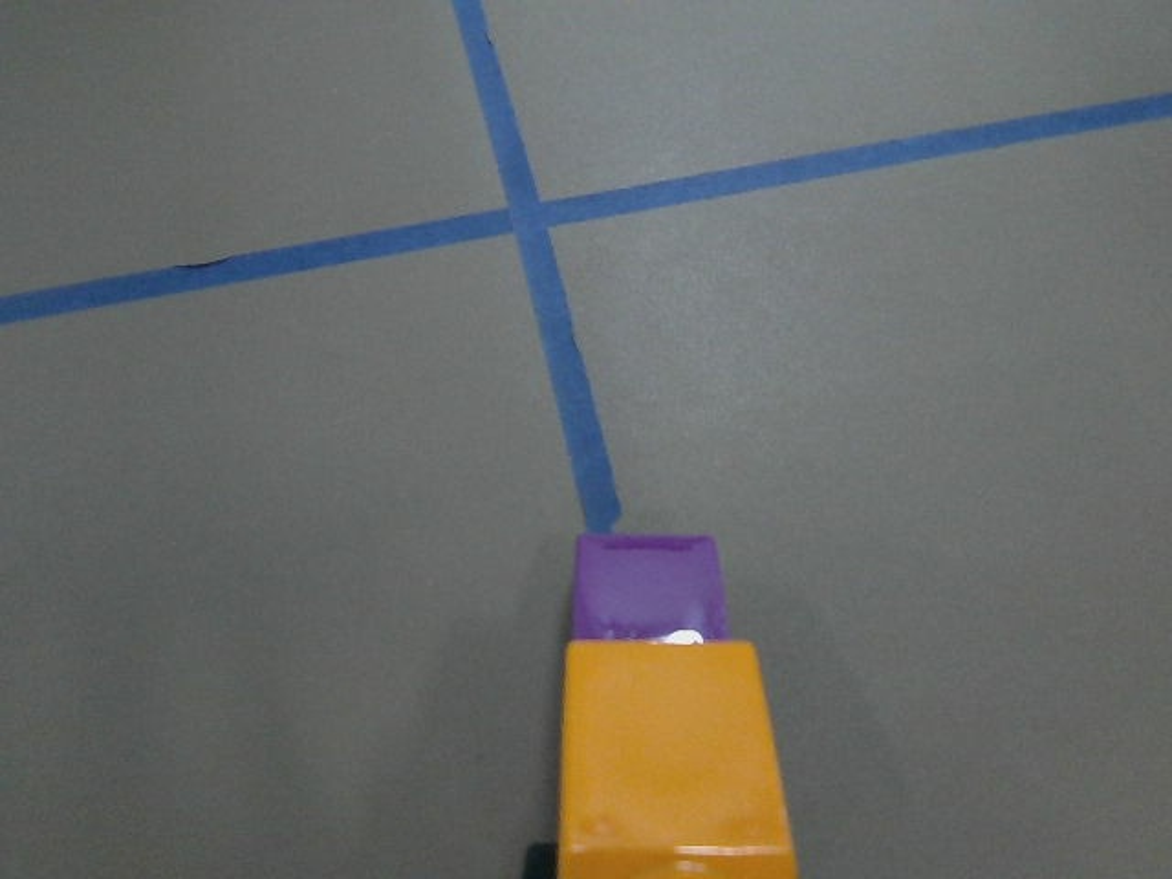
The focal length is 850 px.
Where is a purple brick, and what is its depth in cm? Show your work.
Position in the image: (645, 586)
Edge pixels: (575, 587), (722, 587)
Size in the image = 722 - 575 = 147 px
Physical size ≈ 3.0 cm
Distance = focal length * physical size / size in the image = 850 * 3.0 / 147 = 17.3 cm
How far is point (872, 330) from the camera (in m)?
0.239
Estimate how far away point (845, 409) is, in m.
0.228
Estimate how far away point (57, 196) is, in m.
0.262
